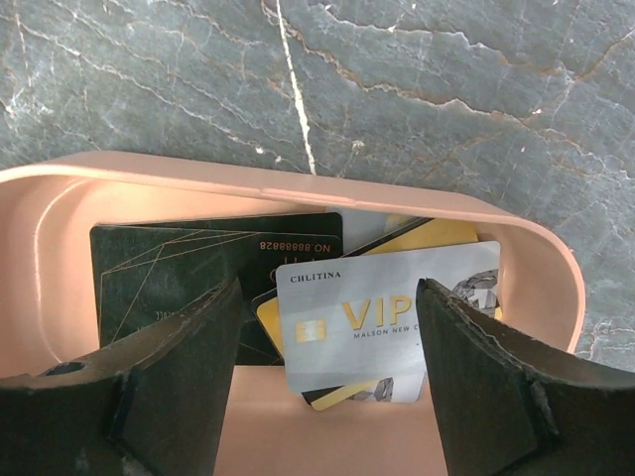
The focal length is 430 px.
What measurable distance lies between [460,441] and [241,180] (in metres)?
0.086

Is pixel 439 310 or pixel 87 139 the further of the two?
pixel 87 139

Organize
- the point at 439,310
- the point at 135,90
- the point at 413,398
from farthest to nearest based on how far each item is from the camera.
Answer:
the point at 413,398 > the point at 135,90 > the point at 439,310

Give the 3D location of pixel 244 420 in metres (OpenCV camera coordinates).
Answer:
(-0.028, 0.072, 0.168)

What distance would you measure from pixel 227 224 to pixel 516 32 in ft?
0.399

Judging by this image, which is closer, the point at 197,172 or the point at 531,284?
the point at 197,172

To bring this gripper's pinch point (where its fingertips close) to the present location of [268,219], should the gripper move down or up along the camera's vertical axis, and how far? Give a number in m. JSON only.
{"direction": "up", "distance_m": 0.024}

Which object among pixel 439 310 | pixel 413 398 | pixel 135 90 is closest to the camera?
pixel 439 310

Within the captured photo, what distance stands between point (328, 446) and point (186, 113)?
0.131m

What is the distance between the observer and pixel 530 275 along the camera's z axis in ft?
0.508

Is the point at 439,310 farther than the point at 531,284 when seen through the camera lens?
No

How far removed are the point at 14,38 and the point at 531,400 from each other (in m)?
0.165

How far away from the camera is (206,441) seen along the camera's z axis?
4.34 inches

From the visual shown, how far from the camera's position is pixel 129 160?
12.5 cm

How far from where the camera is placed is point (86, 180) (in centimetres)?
14.2

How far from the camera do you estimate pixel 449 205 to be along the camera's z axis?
13.0 cm

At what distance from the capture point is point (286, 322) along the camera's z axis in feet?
0.519

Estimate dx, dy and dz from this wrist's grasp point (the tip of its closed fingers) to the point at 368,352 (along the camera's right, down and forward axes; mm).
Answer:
(16, 28, 18)

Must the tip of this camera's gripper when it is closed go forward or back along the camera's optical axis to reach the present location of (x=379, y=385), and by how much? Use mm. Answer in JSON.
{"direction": "forward", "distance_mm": 25}

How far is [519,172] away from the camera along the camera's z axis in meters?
0.163

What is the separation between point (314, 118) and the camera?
5.86 inches

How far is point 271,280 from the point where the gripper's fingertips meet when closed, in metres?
0.022

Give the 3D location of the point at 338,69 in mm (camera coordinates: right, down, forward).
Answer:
(7, -57, 145)

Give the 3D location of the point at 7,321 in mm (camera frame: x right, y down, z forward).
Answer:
(-100, 27, 141)

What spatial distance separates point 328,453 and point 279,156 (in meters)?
0.111

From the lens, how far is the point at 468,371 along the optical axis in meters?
0.093

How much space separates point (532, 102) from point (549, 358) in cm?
11.2
